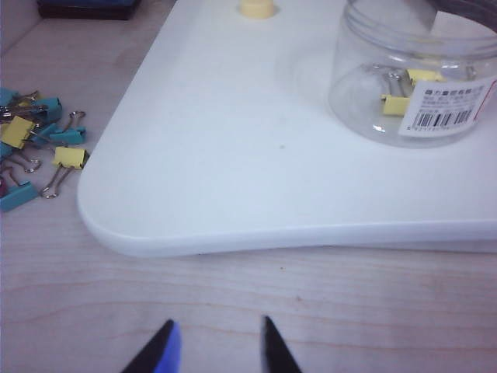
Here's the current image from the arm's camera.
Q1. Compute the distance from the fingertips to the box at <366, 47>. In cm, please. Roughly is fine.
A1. I estimate 17 centimeters.

